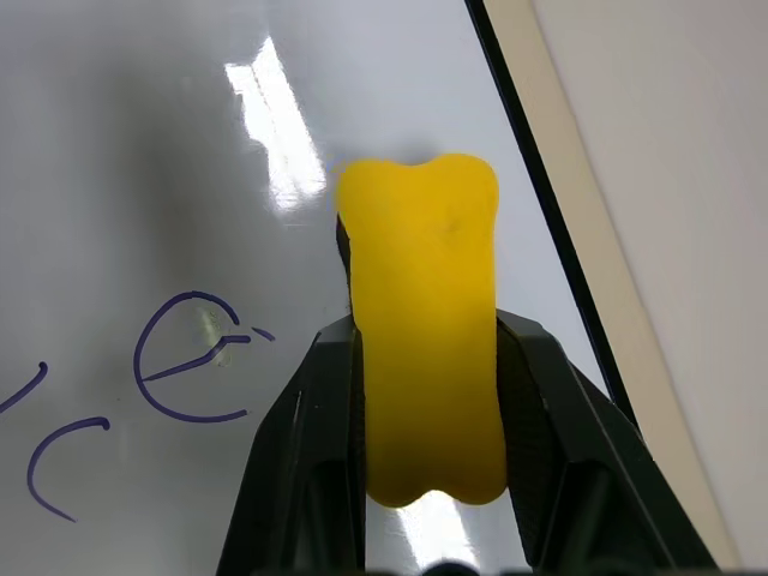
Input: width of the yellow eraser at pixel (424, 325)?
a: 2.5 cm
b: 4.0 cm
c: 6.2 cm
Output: a: 2.5 cm
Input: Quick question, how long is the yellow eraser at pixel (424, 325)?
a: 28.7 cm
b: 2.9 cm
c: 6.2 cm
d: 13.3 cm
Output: c: 6.2 cm
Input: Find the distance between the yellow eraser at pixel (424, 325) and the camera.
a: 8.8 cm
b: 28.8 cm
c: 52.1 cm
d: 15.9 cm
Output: a: 8.8 cm
